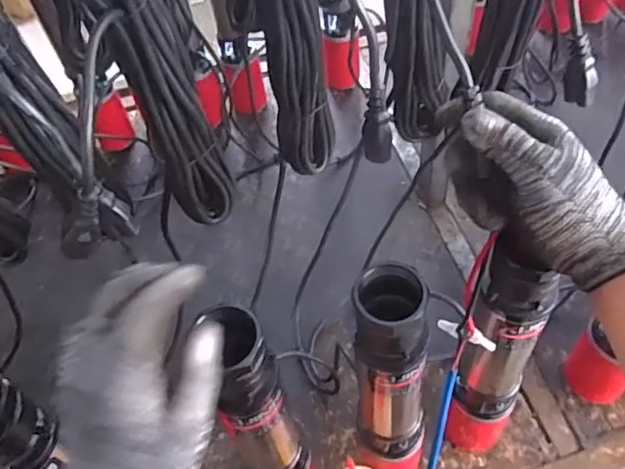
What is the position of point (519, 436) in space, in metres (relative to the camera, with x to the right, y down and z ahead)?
(0.281, 0.271, 0.771)

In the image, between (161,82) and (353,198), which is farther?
(353,198)

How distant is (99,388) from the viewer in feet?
1.05

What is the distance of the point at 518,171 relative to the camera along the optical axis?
1.181 feet

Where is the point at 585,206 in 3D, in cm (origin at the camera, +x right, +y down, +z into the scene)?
(17.3, -1.9, 34.9)

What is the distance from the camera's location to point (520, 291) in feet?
1.54

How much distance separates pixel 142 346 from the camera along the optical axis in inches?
12.93

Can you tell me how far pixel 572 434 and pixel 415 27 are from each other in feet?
1.94

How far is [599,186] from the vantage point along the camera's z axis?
354 millimetres

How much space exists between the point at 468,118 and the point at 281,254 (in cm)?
65.4

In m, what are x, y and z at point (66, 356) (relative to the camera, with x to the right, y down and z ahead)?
(-0.150, 0.073, 0.347)

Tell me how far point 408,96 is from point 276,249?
19.48 inches

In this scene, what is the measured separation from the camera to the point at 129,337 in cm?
32.7

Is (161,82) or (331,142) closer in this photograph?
(161,82)

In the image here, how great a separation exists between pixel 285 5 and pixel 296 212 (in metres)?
0.60

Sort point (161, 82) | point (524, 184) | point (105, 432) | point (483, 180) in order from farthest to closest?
1. point (161, 82)
2. point (483, 180)
3. point (524, 184)
4. point (105, 432)

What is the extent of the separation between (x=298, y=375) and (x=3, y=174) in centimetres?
75.7

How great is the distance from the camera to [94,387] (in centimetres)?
32.3

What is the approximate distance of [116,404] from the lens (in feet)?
1.05

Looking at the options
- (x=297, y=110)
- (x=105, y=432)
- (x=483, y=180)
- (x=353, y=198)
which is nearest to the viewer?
(x=105, y=432)

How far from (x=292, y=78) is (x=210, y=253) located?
1.777 feet

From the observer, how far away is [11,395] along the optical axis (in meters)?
0.40

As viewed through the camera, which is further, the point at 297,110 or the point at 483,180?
the point at 297,110
